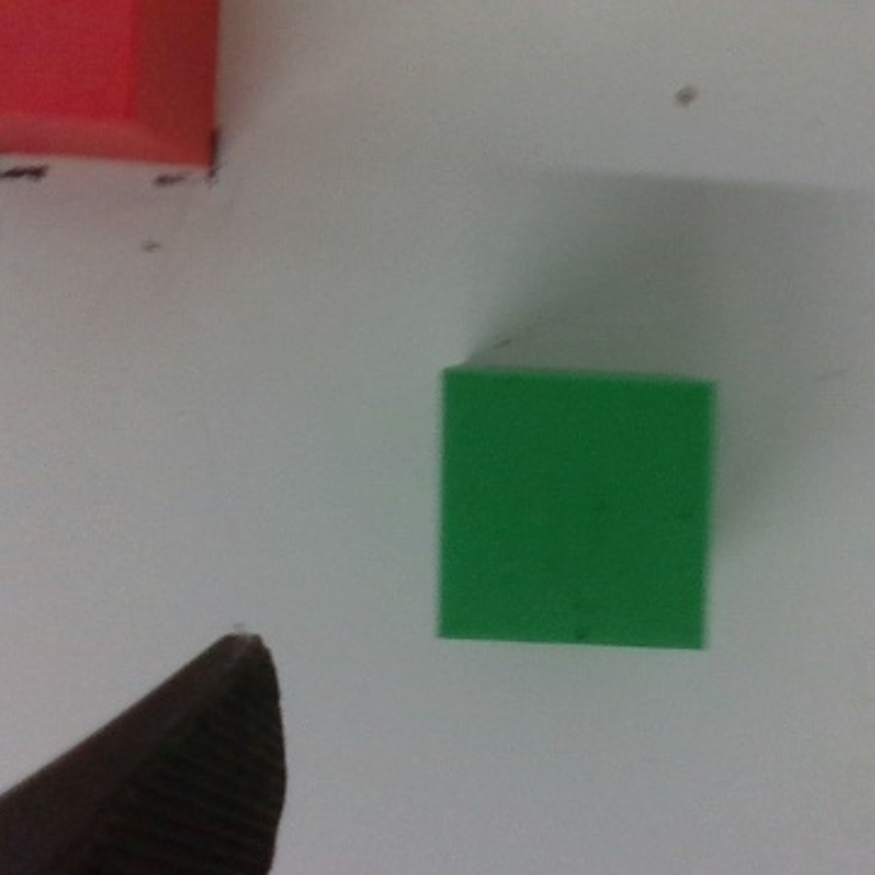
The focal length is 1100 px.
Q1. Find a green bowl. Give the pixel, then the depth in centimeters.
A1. I can't answer that: there isn't a green bowl in the photo.

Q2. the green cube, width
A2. 4.7 centimeters

